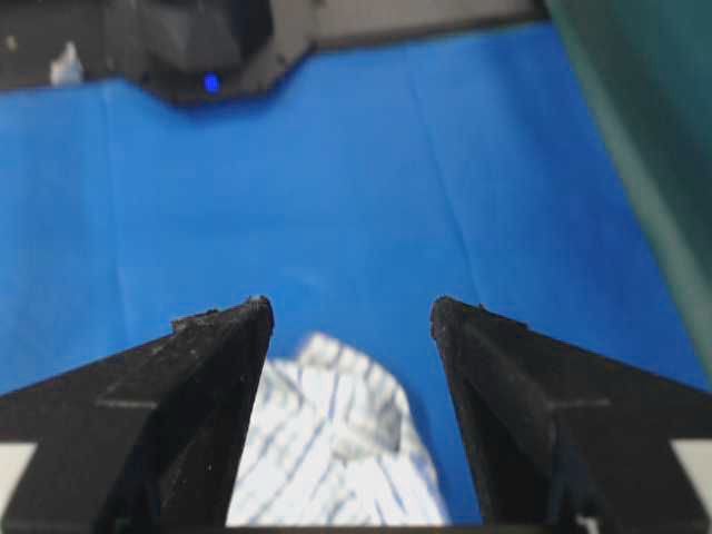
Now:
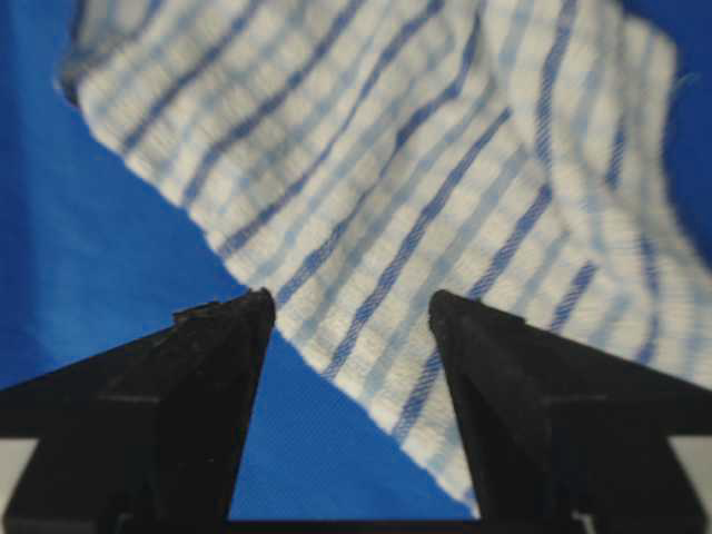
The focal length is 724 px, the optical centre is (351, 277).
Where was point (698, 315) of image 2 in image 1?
out of view
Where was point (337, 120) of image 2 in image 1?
[299, 511]
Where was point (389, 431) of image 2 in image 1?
out of view
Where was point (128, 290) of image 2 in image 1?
out of view
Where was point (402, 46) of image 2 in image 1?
[328, 474]
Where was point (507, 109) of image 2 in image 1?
[378, 502]
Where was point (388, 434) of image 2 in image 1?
out of view
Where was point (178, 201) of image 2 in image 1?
out of view
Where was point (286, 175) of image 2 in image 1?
out of view
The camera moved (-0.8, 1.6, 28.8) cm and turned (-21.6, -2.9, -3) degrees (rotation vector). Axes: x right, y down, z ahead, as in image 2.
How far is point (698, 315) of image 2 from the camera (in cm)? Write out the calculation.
In image 1: out of view, so can't triangulate
Depth ~ 22.3 cm
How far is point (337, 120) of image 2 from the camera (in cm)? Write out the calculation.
In image 1: (299, 511)
Lens distortion: small
Without the rotation = (299, 511) rotated by (21.6, 2.9, 3) degrees = (333, 228)
Disparity in y = 228 - 120 = 108 px
Pixels from centre = 228 - 277 = -49 px
Depth = (focal length * move down - pixels from centre * move ahead) / disparity = (724 * 1.6 - (-49) * 28.8) / 108 = (1158.4 - (-1411.2)) / 108 = 2569.6 / 108 = 23.8 cm
